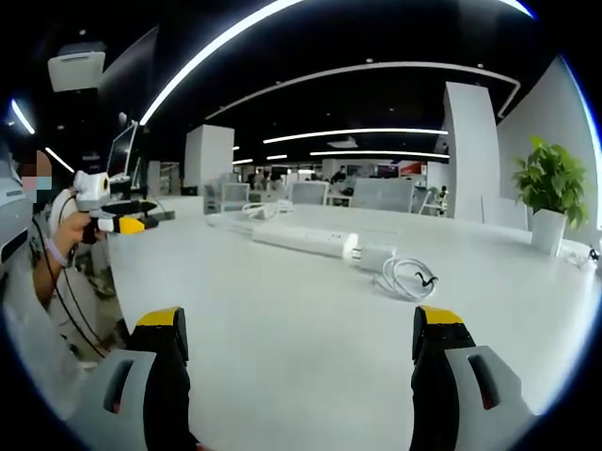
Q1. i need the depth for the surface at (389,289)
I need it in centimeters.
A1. 21.1

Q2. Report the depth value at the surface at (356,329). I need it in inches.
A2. 5.8

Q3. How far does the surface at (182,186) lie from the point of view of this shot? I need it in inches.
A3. 175.9

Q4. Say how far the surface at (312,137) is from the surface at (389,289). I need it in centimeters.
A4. 491.5

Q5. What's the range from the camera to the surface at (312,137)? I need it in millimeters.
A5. 4580

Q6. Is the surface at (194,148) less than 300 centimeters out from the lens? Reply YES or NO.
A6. NO.

